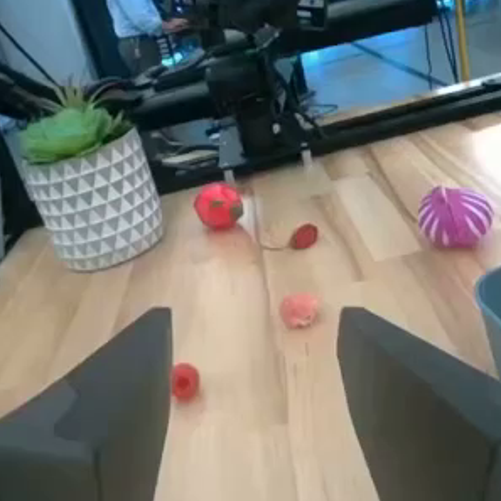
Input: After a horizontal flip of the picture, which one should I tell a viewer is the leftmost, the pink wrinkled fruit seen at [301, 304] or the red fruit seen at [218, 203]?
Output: the pink wrinkled fruit
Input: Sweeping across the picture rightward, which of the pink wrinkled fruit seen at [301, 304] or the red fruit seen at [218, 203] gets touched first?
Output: the red fruit
